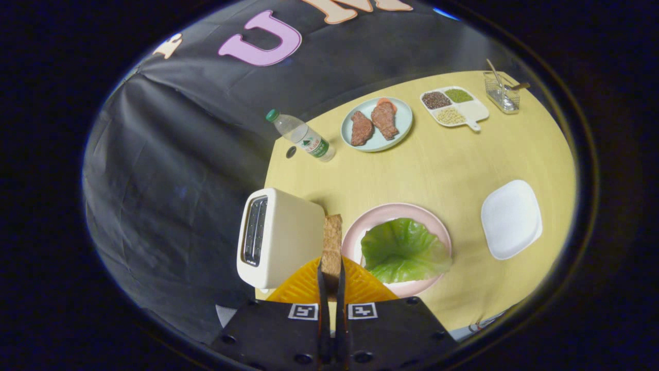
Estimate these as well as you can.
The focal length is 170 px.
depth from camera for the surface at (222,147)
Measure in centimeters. 67.2 cm.
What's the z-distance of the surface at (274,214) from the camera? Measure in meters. 0.281 m.
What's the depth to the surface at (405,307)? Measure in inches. 2.3 in.
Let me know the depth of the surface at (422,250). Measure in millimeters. 245 mm.
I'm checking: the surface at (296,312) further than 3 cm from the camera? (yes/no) Yes.
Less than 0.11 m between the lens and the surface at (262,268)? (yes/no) No.
